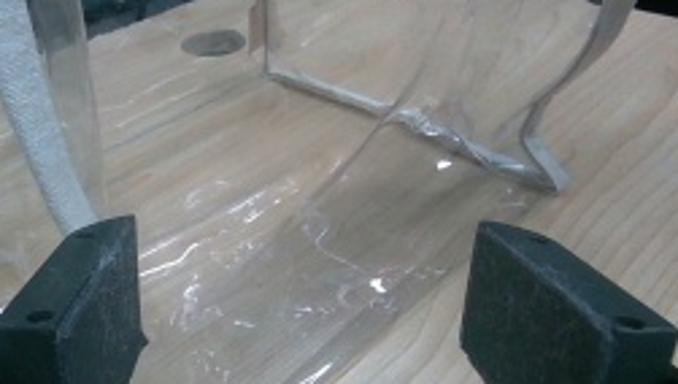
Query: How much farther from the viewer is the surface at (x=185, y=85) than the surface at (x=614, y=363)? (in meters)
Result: It's 0.313 m farther away.
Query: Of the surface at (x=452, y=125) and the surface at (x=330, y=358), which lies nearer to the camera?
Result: The closer one is the surface at (x=330, y=358).
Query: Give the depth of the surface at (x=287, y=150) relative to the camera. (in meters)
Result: It's about 0.324 m away.
